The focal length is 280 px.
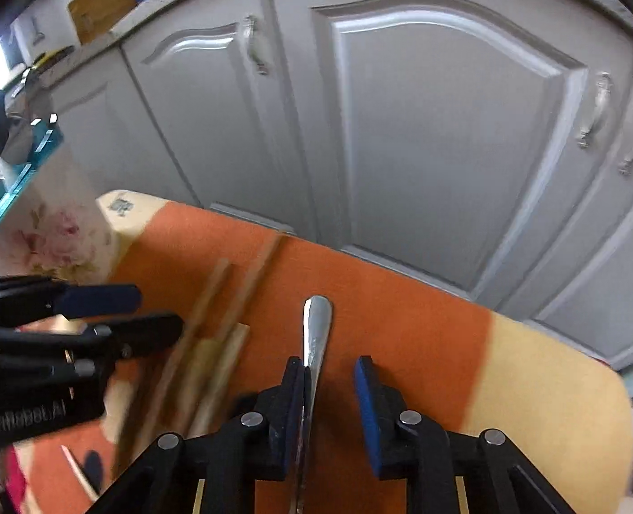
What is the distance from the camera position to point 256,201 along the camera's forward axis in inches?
27.21

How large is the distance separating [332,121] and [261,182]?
0.266 metres

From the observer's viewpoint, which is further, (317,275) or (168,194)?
(168,194)

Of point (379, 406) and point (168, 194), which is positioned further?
point (168, 194)

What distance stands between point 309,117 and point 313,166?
0.341 feet

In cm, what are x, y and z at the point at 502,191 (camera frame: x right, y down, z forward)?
(25.9, -10.3, 32.0)

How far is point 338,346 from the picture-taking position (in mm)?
129

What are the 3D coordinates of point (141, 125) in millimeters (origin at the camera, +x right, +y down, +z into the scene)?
(-457, -365, 566)

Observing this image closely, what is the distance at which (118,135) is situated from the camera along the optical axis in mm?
517

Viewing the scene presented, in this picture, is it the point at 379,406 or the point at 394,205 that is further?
the point at 394,205

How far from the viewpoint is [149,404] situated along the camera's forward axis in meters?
0.120

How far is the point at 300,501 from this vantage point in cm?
8.6

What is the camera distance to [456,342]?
12.0cm

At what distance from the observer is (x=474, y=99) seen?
0.252m

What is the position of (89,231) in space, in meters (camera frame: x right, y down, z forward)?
(-0.177, -0.028, 0.163)

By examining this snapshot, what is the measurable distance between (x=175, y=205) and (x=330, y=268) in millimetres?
156

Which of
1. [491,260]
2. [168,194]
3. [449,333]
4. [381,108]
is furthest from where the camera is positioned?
[168,194]

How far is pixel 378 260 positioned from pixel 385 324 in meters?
0.507

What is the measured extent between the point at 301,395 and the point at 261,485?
54 millimetres

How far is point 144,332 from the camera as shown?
0.103 meters

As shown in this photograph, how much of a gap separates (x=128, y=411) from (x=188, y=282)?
0.092m

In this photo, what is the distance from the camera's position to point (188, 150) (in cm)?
64.3

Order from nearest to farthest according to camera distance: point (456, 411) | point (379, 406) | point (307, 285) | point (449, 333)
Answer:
1. point (379, 406)
2. point (456, 411)
3. point (449, 333)
4. point (307, 285)
